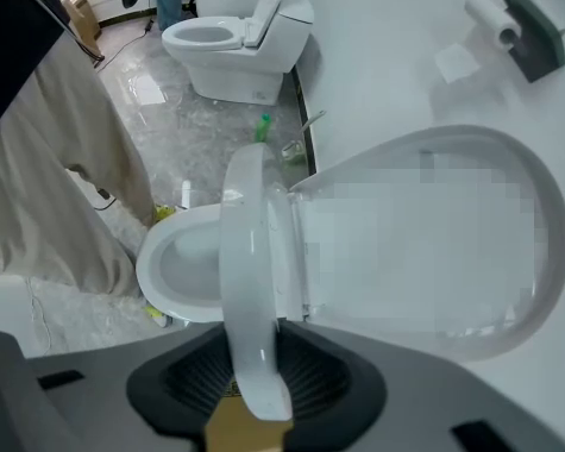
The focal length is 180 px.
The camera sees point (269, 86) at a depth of 94.9 cm.
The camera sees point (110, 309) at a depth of 65.1 cm.
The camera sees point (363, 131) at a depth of 62.2 cm.
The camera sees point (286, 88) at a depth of 114.3 cm.
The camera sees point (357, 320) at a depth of 37.1 cm.
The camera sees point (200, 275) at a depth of 62.0 cm.
